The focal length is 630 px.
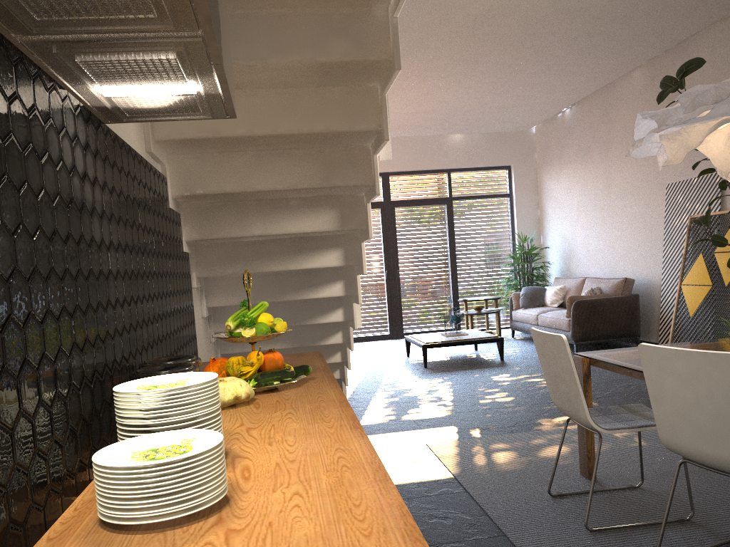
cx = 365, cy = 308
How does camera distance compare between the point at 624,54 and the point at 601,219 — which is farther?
the point at 601,219

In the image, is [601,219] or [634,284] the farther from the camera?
[601,219]

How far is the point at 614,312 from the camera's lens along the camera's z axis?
7.94 m

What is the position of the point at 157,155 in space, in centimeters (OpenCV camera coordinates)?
(-78, -58, 238)

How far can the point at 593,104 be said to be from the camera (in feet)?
29.9

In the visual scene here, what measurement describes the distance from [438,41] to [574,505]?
183 inches

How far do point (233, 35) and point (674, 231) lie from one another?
22.0 feet

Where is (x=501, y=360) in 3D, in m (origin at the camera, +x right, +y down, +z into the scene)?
(1.72, 0.65, 7.93)

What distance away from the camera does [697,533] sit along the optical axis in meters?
2.79

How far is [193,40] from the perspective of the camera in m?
1.12

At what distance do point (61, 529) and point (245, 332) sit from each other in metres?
1.14

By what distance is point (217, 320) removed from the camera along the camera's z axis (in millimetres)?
3830

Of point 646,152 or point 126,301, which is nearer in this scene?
point 126,301

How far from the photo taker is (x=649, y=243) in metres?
8.04

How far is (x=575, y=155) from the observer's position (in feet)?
32.0

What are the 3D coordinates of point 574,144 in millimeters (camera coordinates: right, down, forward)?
(3244, -2536, 9753)

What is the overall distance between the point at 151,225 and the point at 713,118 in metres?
2.17

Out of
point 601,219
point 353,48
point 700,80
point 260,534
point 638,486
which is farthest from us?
point 601,219

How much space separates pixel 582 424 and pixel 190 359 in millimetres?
2022

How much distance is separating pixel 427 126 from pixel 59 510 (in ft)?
31.0

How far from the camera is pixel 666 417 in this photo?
7.95 feet

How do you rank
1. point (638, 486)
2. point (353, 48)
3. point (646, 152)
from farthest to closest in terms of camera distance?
1. point (638, 486)
2. point (646, 152)
3. point (353, 48)

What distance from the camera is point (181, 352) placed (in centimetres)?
258
